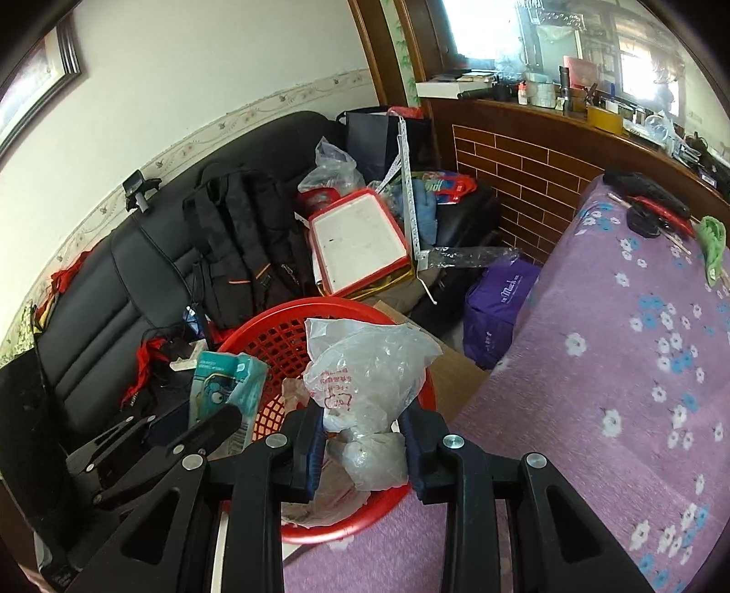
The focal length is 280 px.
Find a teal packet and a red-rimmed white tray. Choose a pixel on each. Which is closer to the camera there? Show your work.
Teal packet: at (218, 380), depth ≈ 16.5 cm
Red-rimmed white tray: at (361, 241), depth ≈ 69.9 cm
Comparison: 16.5 < 69.9
Answer: teal packet
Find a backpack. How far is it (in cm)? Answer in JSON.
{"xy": [247, 237], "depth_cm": 64.9}
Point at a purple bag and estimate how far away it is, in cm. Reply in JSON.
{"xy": [497, 296], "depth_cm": 80.7}
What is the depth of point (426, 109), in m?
0.84
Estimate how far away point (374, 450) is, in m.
0.09
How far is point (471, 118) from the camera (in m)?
0.72
